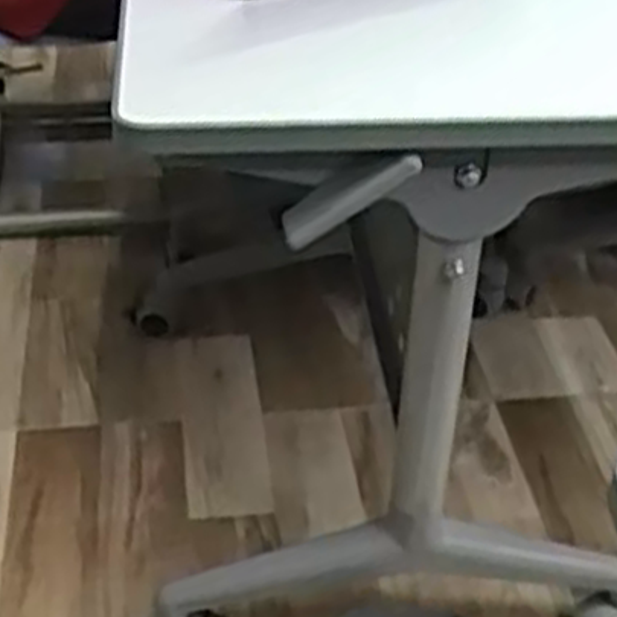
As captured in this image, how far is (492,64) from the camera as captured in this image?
97.2cm

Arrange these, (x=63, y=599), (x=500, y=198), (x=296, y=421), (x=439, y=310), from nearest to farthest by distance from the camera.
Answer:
1. (x=500, y=198)
2. (x=439, y=310)
3. (x=63, y=599)
4. (x=296, y=421)

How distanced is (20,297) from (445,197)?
93.7 centimetres

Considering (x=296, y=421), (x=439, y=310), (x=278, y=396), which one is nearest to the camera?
(x=439, y=310)

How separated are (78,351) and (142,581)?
1.327 feet

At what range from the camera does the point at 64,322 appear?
160.7cm

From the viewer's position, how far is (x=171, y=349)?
5.105ft

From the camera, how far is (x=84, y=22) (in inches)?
61.97

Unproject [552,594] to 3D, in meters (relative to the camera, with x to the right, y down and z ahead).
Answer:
(0.245, 0.288, 1.163)

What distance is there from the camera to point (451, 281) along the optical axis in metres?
0.90

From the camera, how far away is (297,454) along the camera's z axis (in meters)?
1.42

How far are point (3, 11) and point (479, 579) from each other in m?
0.95

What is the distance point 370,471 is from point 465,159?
0.72 metres

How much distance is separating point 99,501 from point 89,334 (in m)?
0.29

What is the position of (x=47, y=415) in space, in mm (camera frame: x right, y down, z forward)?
(-321, 132, 1463)

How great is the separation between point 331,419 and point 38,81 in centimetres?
117.9

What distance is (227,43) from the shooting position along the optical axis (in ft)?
2.84

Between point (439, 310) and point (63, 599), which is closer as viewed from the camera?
point (439, 310)

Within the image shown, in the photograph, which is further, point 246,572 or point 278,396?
point 278,396

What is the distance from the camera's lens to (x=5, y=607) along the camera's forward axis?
48.57 inches

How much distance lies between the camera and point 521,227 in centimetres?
156.7

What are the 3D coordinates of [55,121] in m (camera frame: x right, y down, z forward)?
(-0.442, -0.329, 2.061)

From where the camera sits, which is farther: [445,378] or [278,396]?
[278,396]
